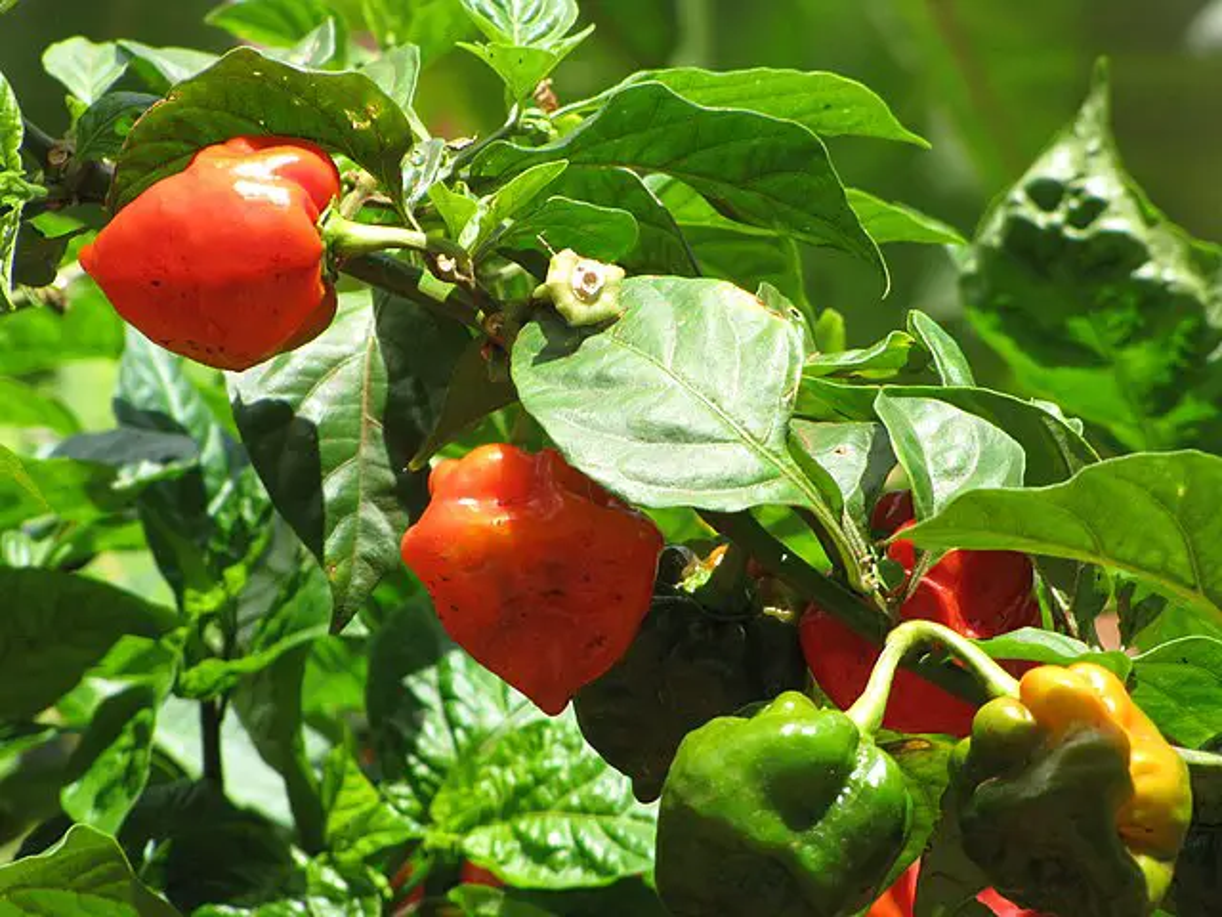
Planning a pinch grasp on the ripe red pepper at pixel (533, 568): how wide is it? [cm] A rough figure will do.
4 cm
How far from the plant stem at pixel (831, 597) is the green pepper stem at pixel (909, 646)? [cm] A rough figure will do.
3 cm
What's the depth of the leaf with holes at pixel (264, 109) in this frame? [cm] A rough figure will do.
45 cm
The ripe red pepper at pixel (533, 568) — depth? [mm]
449 mm
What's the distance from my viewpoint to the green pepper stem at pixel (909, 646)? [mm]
415 mm
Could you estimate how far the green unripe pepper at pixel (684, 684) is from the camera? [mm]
457 mm
